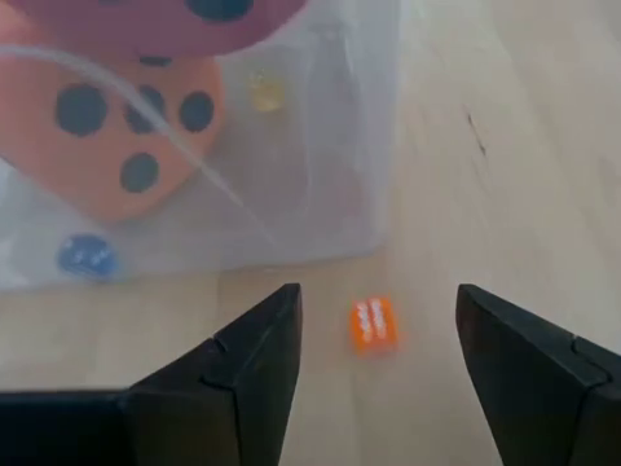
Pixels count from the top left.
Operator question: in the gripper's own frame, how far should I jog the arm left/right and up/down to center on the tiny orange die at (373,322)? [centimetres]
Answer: 0.1cm left, 2.5cm down
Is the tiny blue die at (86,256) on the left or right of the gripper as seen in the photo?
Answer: left
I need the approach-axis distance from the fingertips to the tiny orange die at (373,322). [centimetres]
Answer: 3.0cm
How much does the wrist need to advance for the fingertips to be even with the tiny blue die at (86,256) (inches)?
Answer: 2.6in
